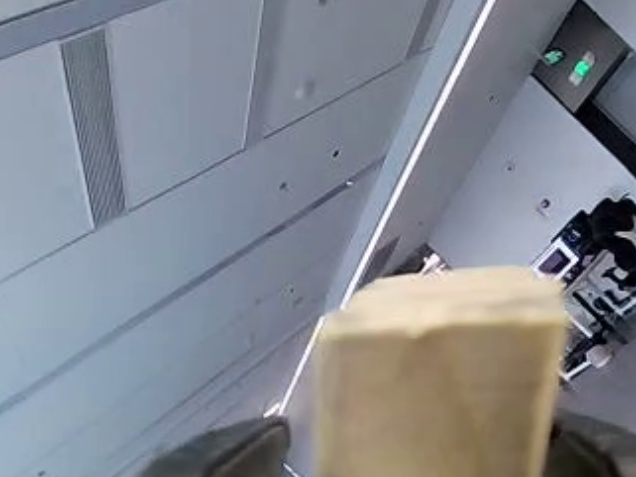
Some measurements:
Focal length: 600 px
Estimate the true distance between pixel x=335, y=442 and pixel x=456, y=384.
Roughly 0.019 meters
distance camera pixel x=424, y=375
Roughly 0.076 meters
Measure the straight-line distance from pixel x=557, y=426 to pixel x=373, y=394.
Roughly 0.027 meters
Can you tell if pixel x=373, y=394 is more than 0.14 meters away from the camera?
Nope
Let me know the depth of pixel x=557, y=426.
Roughly 0.078 meters
